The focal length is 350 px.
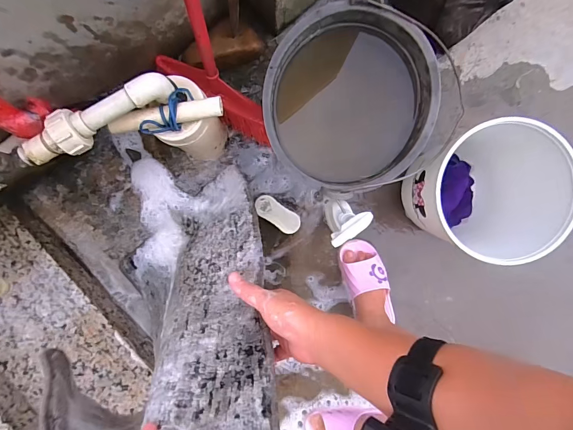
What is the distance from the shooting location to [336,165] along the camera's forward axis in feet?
2.685

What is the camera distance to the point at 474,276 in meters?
0.852

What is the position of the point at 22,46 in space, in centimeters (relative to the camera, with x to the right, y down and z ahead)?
(-36.3, -23.1, 46.7)

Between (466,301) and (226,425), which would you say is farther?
(466,301)

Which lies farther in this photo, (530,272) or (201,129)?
(530,272)

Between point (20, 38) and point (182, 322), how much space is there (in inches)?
17.11

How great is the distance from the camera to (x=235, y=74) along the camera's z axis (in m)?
0.816

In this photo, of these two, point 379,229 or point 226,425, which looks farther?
point 379,229

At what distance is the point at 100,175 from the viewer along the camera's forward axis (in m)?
0.808

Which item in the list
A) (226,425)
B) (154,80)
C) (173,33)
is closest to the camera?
(226,425)

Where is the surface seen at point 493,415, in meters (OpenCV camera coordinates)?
(0.134, 0.131, 0.230)

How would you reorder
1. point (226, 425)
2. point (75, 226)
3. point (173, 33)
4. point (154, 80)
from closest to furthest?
point (226, 425), point (154, 80), point (173, 33), point (75, 226)

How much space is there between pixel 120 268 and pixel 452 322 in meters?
0.814

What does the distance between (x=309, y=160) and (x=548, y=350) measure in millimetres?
731

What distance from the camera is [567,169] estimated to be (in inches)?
24.17

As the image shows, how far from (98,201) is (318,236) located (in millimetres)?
532

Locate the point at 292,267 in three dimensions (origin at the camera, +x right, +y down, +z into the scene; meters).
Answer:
(0.015, 0.130, 0.864)

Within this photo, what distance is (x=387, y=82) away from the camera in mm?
746

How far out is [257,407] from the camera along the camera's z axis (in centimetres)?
30.6

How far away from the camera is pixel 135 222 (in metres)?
0.829

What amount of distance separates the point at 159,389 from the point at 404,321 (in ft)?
2.264

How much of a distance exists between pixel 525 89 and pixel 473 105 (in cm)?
12.1

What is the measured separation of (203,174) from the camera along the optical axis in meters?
0.827
